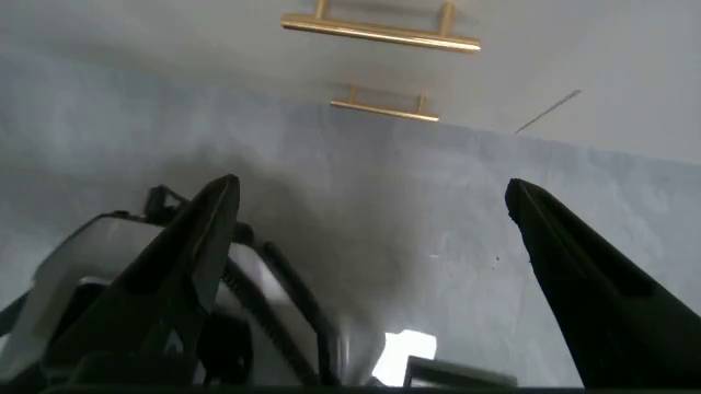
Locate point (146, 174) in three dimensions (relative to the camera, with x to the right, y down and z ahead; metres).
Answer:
(-0.391, -0.037, 0.687)

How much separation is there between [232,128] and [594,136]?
55.8cm

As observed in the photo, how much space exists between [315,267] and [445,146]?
315 millimetres

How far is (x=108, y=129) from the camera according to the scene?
0.690m

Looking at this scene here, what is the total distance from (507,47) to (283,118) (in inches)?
16.87

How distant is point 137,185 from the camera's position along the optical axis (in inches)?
27.26

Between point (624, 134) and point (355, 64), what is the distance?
0.329 meters

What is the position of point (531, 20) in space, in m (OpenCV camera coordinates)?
(0.121, -0.116, 0.238)

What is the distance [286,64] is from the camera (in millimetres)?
390

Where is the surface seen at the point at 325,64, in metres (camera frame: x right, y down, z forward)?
(-0.025, -0.135, 0.373)

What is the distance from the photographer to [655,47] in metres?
0.246

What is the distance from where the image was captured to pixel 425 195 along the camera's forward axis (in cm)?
60.5

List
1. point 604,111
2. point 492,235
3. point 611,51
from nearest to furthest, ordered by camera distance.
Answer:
point 611,51 → point 604,111 → point 492,235

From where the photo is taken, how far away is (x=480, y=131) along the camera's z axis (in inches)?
23.13

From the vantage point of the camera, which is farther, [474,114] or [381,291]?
[381,291]

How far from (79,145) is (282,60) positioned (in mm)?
566

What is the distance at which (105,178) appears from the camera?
0.703 m

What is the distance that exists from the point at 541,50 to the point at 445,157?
1.071 feet

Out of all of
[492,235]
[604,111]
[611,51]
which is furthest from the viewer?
[492,235]

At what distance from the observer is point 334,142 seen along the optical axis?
0.621 m

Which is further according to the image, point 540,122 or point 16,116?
point 16,116

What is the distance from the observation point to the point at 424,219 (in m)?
0.628
